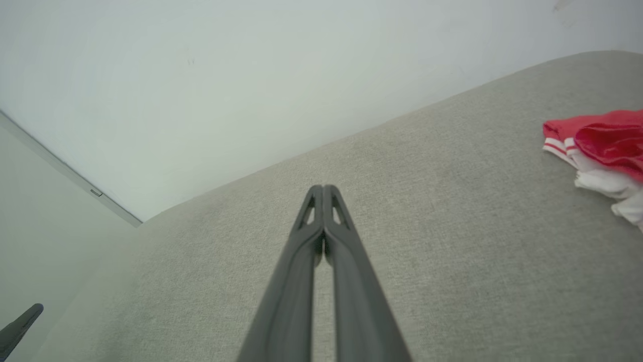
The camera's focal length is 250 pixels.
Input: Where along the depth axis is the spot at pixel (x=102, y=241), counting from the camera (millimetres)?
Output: 863 mm, roughly.
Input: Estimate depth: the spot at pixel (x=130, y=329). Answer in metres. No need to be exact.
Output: 0.32 m.
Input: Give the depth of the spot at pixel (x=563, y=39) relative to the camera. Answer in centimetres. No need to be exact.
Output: That's 47 cm.
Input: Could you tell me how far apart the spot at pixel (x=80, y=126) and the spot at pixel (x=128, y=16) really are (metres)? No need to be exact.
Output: Best guess: 0.42 m.
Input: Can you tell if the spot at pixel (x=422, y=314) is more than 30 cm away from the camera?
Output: No.
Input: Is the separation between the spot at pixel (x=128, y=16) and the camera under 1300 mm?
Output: Yes.
